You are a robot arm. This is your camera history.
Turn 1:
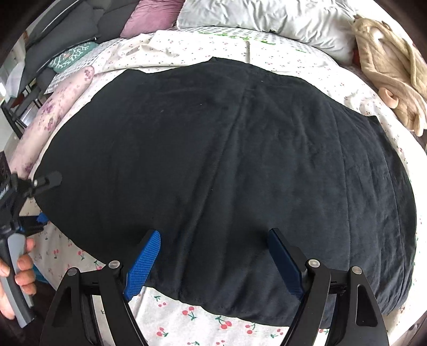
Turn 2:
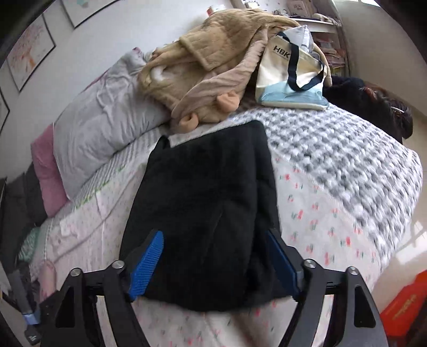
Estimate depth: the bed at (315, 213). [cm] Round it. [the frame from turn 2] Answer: Roughly 22 centimeters
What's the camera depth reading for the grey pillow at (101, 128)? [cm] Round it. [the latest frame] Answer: Roughly 65 centimeters
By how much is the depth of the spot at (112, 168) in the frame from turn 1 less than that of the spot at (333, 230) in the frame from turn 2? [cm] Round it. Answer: 5 centimeters
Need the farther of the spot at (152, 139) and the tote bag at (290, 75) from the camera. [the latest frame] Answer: The spot at (152, 139)
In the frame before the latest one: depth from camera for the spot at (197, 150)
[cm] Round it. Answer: Roughly 14 centimeters
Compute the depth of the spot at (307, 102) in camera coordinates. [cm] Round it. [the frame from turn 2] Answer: Roughly 38 centimeters
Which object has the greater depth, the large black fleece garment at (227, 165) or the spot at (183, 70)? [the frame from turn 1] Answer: The spot at (183, 70)
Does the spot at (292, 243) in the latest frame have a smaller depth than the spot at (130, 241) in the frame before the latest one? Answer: No
